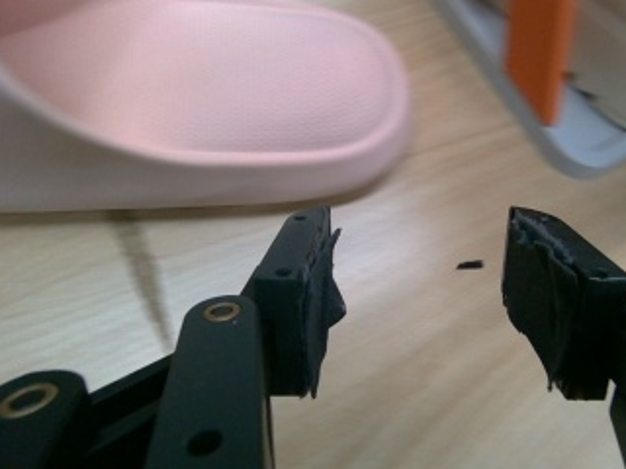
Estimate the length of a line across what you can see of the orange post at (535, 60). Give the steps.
Physical span ≈ 2.8 cm
Endpoints: (507, 58), (566, 63)
Span in the image = √((566 - 507)² + (63 - 58)²) = 59 px
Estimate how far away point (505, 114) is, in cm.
21.8
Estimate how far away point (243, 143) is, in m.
0.159
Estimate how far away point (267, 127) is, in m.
0.163
